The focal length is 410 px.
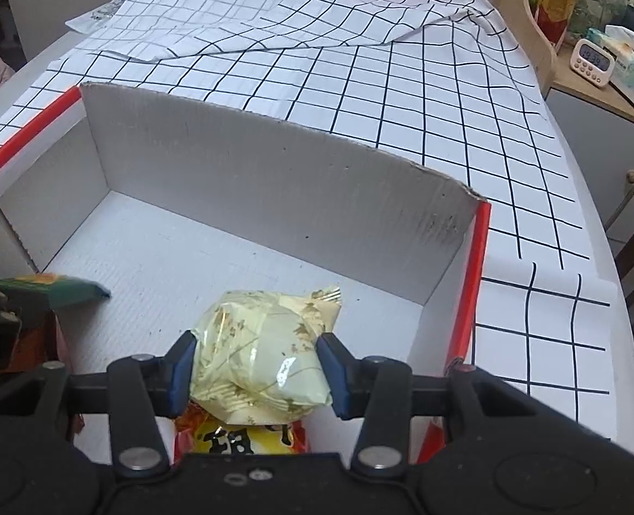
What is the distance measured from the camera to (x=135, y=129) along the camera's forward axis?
25.4cm

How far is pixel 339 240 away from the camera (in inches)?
10.53

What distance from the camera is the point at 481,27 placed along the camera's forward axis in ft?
1.78

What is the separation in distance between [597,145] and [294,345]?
0.70 metres

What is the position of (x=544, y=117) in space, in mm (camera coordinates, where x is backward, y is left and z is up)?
(-468, -315, 184)

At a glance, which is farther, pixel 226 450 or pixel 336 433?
pixel 336 433

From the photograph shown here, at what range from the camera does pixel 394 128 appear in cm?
41.1

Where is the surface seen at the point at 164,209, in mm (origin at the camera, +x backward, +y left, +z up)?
(-310, 123, 39)

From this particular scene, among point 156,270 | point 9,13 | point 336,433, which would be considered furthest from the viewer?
point 9,13

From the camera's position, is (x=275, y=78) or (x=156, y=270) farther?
(x=275, y=78)

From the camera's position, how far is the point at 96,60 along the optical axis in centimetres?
44.5

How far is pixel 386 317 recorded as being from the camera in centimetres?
27.7

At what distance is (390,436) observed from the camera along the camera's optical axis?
6.6 cm

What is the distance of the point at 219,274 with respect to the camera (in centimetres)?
28.2

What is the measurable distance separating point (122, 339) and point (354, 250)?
0.17 meters

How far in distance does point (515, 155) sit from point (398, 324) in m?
0.27

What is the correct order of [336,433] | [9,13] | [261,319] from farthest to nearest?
[9,13] → [336,433] → [261,319]

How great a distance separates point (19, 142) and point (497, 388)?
27.8 cm

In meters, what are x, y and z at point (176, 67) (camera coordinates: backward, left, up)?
(-0.447, 0.170, 0.238)

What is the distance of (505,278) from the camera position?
297 mm

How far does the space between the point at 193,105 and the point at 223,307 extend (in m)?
0.14

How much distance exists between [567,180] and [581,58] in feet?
1.07

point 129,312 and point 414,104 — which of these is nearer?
point 129,312
